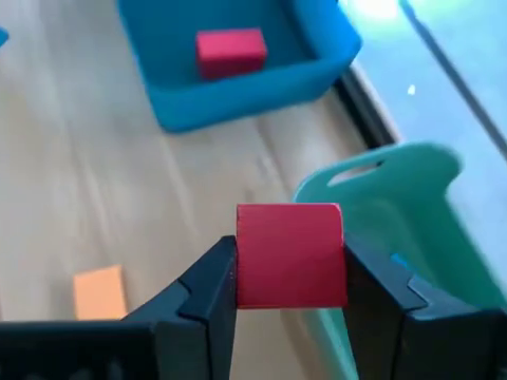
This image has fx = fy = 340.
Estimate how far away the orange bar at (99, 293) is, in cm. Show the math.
True size ≈ 3.0 cm
Opposite edges: (74, 297), (122, 291)
Size in the image = √((122 - 74)² + (297 - 291)²) = 48 px
Depth = focal length · true size / size in the image = 340 · 3.0 / 48 = 21.2 cm
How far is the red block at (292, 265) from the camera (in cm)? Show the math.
True size ≈ 2.9 cm
Opposite edges: (292, 204), (292, 307)
Size in the image = 307 - 204 = 103 px
Depth = focal length · true size / size in the image = 340 · 2.9 / 103 = 9.6 cm
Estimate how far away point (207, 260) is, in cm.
8.6
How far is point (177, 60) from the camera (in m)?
0.34
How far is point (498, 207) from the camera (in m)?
1.41
